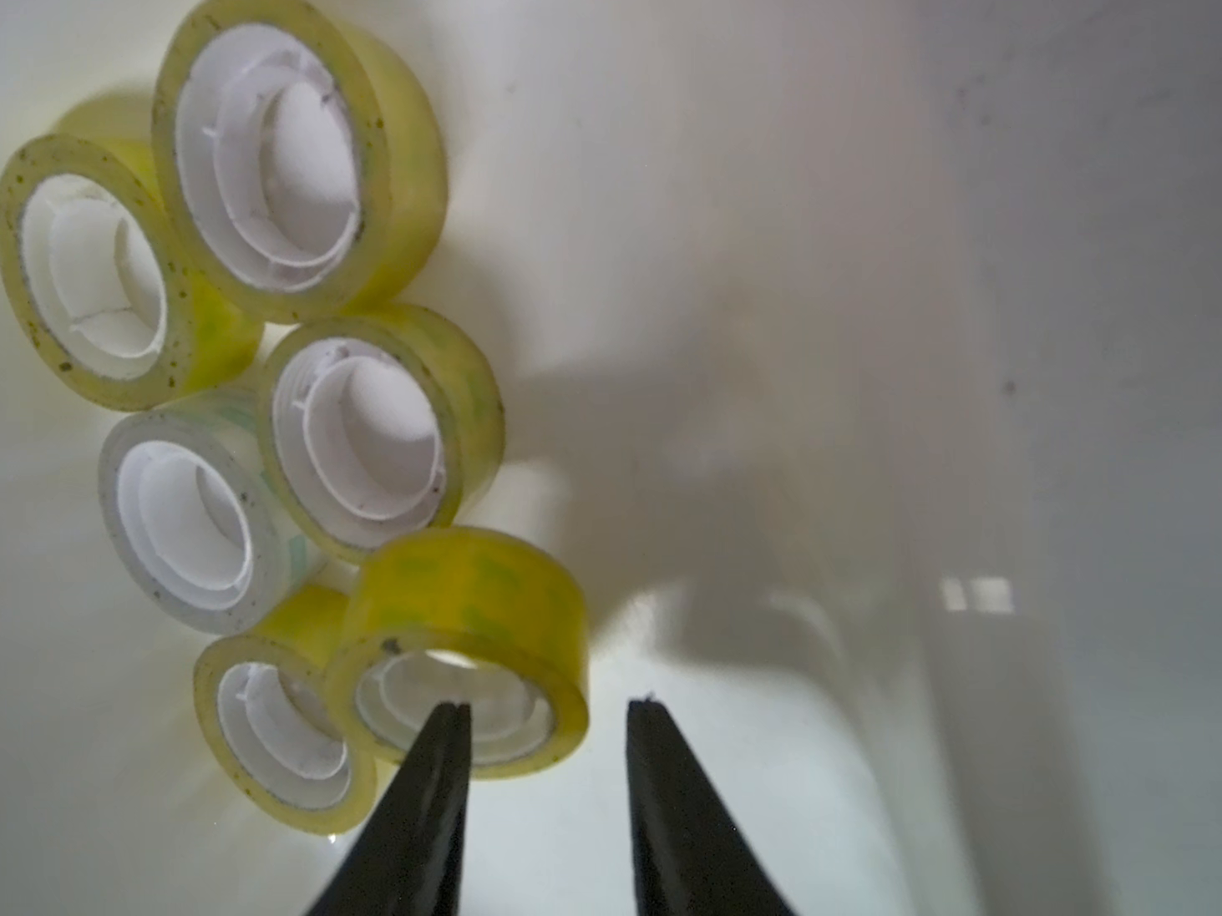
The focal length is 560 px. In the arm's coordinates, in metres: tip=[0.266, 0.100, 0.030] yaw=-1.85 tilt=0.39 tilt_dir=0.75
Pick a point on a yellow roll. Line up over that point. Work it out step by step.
Yellow roll: pixel (466, 614)
Going straight down, the gripper lands at: (544, 730)
Gap right in the image: about -0.007 m
Gap up in the image: about 0.026 m
Image right, in the arm's axes = (cos(yaw), sin(yaw)) = (cos(-1.85), sin(-1.85)) = (-0.276, -0.961)
Image up, in the arm's axes = (-sin(yaw), cos(yaw)) = (0.961, -0.276)
Move = gap right * image right + gap up * image up = -0.007 * (-0.276, -0.961) + 0.026 * (0.961, -0.276) = (0.027, 0.000) m
Target = tip + move = (0.266, 0.100) + (0.027, 0.000) = (0.293, 0.100) m
Length of the move = sqrt(0.027^2 + 0.000^2) = 0.027 m
Lined up before the move (within 0.02 m)? 0.027 >= 0.02, so no
